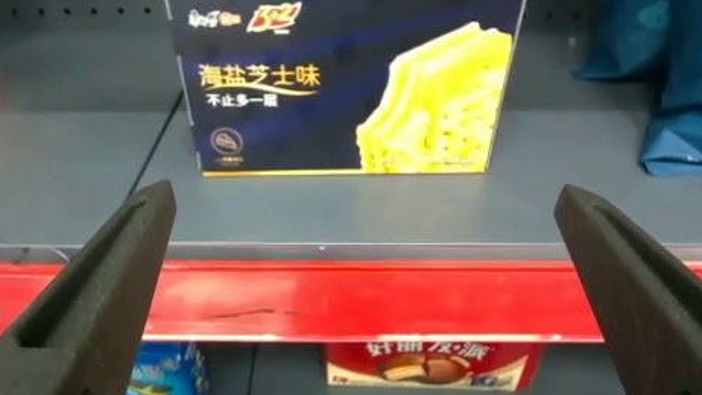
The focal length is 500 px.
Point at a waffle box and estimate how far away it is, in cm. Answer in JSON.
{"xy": [344, 53], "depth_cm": 30.4}
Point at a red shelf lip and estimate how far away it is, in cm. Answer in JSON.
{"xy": [485, 300], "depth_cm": 29.4}
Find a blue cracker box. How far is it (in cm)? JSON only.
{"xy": [169, 380], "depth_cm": 66.9}
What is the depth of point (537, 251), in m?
0.289
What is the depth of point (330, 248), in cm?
29.1
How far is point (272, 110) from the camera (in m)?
0.326
